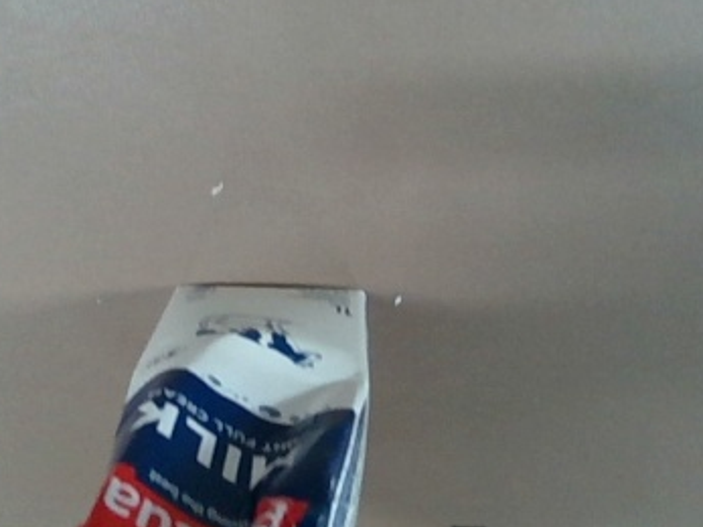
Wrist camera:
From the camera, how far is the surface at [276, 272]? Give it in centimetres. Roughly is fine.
31 cm.
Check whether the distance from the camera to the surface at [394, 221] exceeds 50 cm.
Nope.
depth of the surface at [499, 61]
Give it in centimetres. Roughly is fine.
29 cm.
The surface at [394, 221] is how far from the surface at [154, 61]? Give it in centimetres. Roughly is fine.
11 cm.
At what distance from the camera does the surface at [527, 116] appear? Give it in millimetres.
299 mm.
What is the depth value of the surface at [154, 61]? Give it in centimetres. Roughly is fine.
28 cm.
